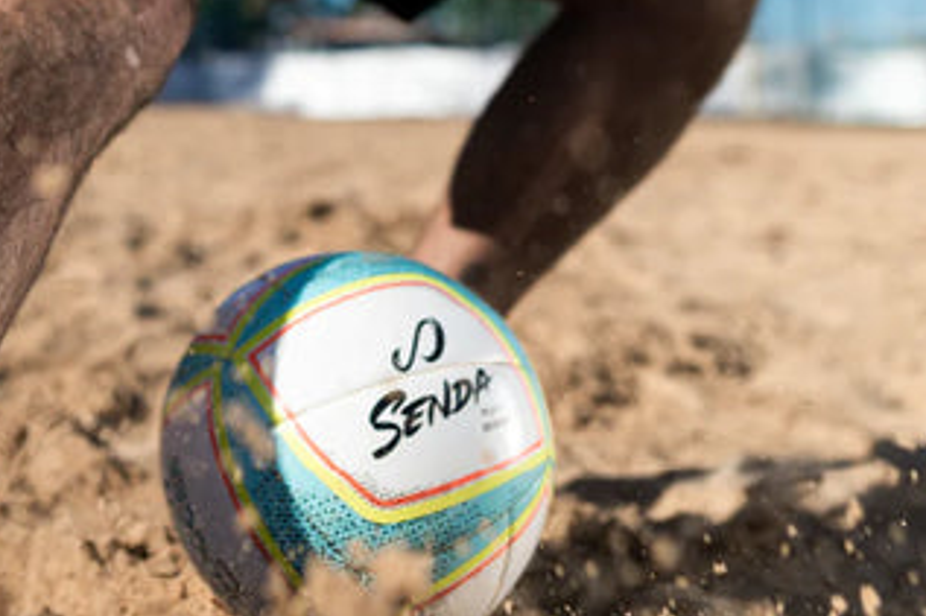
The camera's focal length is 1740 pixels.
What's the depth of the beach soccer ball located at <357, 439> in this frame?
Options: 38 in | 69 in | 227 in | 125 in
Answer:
38 in
